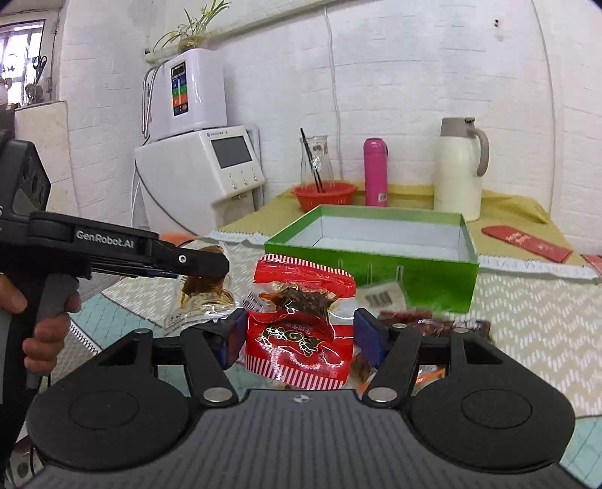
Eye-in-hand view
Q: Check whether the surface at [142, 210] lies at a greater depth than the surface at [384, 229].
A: Yes
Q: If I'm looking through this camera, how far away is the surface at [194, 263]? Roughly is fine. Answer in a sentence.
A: The estimated depth of the surface at [194, 263] from the camera is 16 centimeters.
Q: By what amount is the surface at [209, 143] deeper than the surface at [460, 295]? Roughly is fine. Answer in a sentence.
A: The surface at [209, 143] sits deeper in the scene than the surface at [460, 295], by 47 centimeters.
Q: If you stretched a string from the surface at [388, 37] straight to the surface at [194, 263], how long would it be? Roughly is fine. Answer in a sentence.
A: A straight line from the surface at [388, 37] to the surface at [194, 263] would be 81 centimeters long.
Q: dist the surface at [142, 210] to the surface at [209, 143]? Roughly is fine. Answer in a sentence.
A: Taking depth into account, the surface at [142, 210] and the surface at [209, 143] are 49 centimeters apart.
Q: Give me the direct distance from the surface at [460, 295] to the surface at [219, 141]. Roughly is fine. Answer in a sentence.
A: In the real scene, the surface at [460, 295] and the surface at [219, 141] are separated by 76 centimeters, point to point.
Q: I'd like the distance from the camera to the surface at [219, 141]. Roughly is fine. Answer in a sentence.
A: From the lens, the surface at [219, 141] is about 79 centimeters away.
